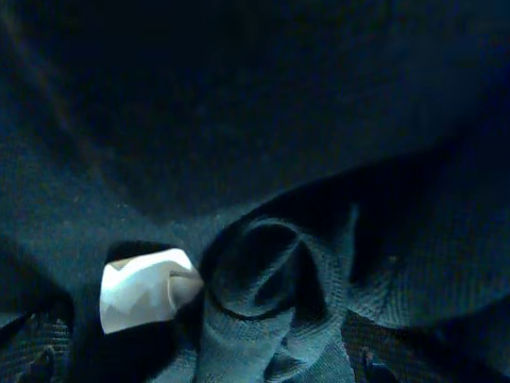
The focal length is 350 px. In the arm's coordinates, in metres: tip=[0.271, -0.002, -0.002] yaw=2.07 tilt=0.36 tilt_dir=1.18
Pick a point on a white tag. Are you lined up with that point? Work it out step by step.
White tag: at (148, 289)
Where the gripper would land: (204, 314)
Error right in the picture ≈ -0.014 m
Error up in the picture ≈ 0.009 m
Picture right, in the arm's axes = (cos(yaw), sin(yaw)) = (cos(2.07), sin(2.07)) = (-0.479, 0.878)
Picture up, in the arm's axes = (-sin(yaw), cos(yaw)) = (-0.878, -0.479)
Move = error right × picture right + error up × picture up = -0.014 × (-0.479, 0.878) + 0.009 × (-0.878, -0.479) = (-0.001, -0.017) m
Goal = tip + move = (0.271, -0.002) + (-0.001, -0.017) = (0.270, -0.019) m
Distance to move = √((-0.001)² + (-0.017)²) = 0.017 m
Lined up (within 0.02 m)? 0.017 < 0.02, so yes
